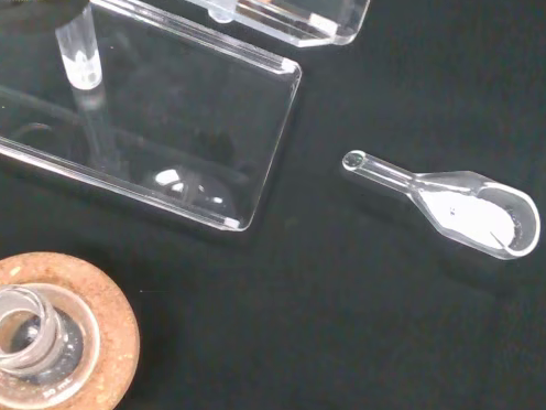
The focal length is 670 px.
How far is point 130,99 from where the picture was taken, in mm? about 334 millimeters
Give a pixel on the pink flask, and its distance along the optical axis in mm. not in view
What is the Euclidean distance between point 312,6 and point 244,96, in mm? about 181 millimeters
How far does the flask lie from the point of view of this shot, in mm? about 243 millimeters
